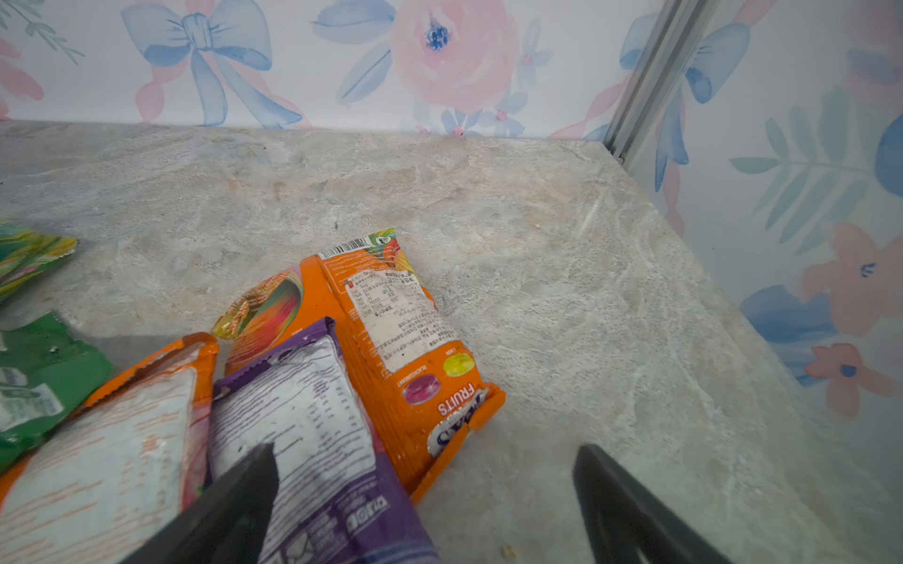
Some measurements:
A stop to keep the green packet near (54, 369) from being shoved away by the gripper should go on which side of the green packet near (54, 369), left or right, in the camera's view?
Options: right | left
left
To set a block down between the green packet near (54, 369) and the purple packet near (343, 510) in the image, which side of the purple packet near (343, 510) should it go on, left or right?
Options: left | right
left
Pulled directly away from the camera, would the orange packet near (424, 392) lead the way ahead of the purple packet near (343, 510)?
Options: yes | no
yes
